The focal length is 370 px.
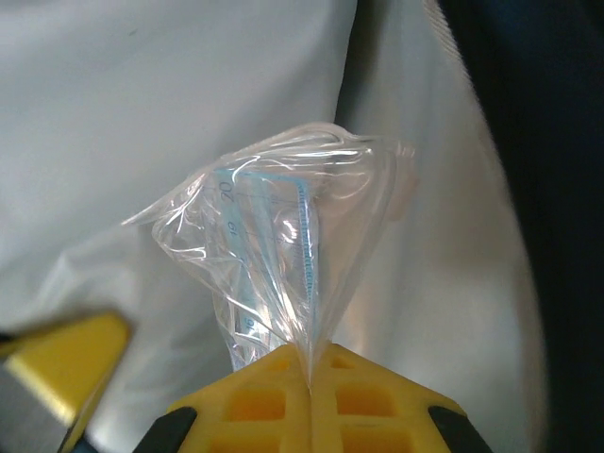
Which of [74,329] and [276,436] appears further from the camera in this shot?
[74,329]

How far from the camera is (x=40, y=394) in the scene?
14.1cm

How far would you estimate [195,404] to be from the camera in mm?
64

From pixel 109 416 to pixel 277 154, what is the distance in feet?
0.524

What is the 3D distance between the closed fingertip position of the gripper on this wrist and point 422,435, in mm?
42

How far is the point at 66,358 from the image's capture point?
0.486ft

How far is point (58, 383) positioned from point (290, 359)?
0.379 feet

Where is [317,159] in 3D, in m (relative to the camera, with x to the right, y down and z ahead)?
(0.005, -0.024, 0.126)

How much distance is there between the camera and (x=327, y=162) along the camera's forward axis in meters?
0.126

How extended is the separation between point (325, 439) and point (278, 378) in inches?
0.80

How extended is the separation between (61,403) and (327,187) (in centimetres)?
13.1

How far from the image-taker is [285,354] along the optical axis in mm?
84

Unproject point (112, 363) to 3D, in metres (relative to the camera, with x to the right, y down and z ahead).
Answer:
(-0.081, 0.057, 0.159)

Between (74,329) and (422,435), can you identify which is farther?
(74,329)

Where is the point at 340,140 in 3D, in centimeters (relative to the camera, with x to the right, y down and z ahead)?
(1.3, -3.1, 12.8)

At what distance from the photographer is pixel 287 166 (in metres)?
0.125

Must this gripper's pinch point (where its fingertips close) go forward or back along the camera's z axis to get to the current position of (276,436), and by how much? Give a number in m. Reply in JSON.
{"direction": "back", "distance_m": 0.037}

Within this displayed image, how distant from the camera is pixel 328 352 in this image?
84mm

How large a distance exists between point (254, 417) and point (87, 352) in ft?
0.378

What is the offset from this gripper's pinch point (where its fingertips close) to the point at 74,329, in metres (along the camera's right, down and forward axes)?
(-0.097, 0.007, 0.061)

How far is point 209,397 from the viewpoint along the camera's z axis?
0.066 meters

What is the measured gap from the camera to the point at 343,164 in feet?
0.414
